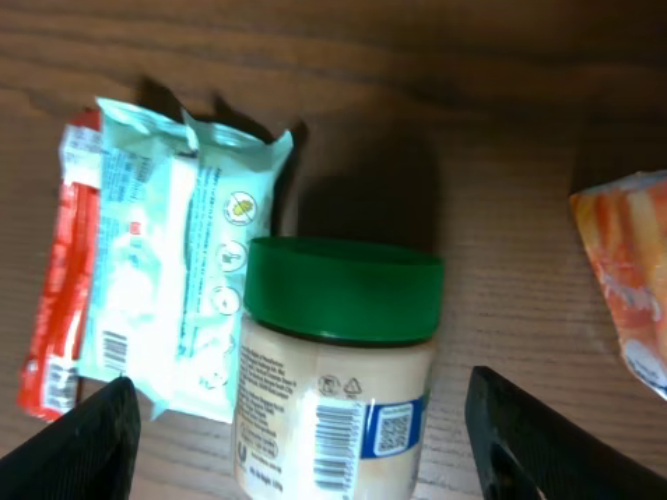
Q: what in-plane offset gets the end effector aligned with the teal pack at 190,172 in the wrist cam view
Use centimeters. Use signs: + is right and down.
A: [-4.0, -2.5]
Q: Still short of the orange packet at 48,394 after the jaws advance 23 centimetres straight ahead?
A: no
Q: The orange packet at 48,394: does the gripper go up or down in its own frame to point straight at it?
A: down
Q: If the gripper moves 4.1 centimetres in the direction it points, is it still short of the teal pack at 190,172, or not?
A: yes
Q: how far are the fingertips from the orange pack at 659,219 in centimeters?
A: 10.8
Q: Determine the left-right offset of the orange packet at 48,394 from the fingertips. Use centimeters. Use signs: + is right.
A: -11.9
